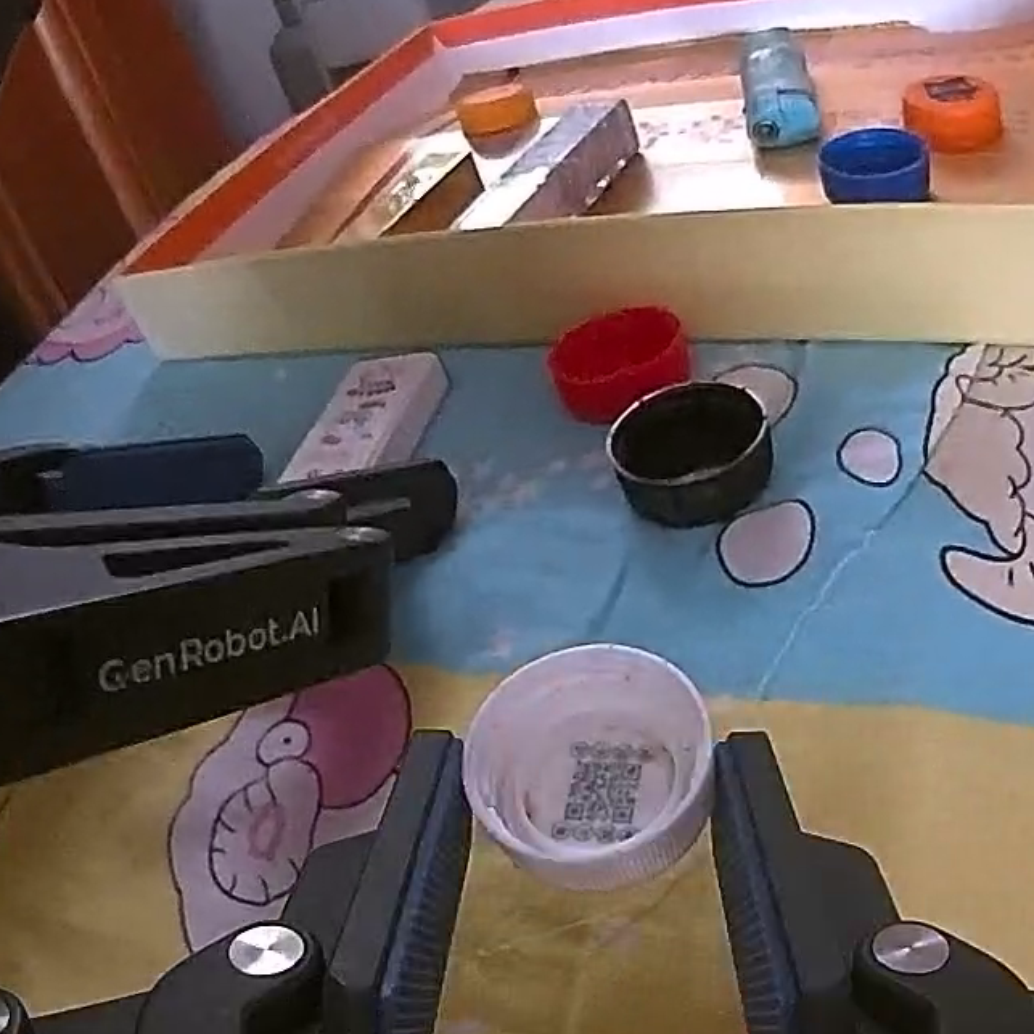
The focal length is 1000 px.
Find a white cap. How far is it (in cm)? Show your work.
Position in the image: (594, 748)
Opposite edges: (587, 645), (587, 890)
Size in the image = 890 − 645 = 245 px
True size ≈ 3.1 cm
Distance from the camera = focal length × true size ÷ size in the image = 1000 × 3.1 ÷ 245 = 12.7 cm
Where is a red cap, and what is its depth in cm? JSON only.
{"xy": [619, 356], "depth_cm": 22.3}
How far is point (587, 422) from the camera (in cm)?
21.3
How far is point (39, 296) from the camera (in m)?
0.38
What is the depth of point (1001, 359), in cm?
19.5
